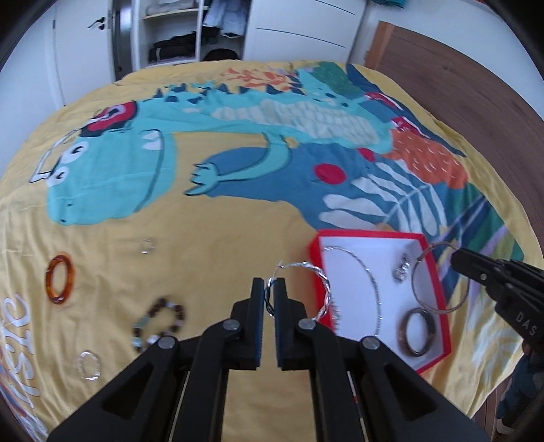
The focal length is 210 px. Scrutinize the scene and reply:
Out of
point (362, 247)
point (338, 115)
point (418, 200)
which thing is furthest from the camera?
point (338, 115)

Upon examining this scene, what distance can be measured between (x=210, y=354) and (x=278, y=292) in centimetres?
5.3

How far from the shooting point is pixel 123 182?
0.29 meters

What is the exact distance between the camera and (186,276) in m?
0.23

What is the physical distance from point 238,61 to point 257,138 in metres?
0.71

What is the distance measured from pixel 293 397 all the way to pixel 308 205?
0.856 ft

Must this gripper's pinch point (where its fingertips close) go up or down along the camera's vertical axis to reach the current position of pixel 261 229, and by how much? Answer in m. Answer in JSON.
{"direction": "up", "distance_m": 0.034}

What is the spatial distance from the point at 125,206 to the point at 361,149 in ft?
1.59

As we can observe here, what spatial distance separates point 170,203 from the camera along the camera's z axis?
27.5 cm

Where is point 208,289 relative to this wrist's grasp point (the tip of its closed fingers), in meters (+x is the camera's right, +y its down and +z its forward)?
(-0.070, 0.036, 0.097)

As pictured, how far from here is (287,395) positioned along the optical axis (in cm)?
17.2

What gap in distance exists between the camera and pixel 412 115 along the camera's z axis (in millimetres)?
518

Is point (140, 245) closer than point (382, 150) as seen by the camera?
Yes

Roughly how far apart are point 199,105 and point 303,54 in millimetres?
1066

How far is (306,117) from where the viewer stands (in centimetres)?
46.8

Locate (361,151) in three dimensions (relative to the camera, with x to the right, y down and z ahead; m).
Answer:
(0.208, -0.176, 0.418)

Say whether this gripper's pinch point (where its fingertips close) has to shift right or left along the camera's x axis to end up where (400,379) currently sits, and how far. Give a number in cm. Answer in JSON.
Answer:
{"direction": "right", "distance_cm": 4.2}

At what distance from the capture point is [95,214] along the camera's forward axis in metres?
0.24

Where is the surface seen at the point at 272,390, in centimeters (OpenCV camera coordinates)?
(0.3, 17.2, 17.4)

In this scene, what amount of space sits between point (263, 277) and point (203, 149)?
0.838 feet

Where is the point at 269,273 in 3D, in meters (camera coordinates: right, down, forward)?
(0.000, 0.054, 0.246)

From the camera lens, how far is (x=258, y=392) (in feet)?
0.56

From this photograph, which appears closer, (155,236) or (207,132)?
(155,236)

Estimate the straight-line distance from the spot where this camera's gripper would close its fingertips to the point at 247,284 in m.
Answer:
0.11

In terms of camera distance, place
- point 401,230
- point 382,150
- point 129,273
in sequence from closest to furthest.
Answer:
point 129,273 → point 401,230 → point 382,150

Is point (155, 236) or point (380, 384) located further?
point (155, 236)

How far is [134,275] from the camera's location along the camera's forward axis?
217 millimetres
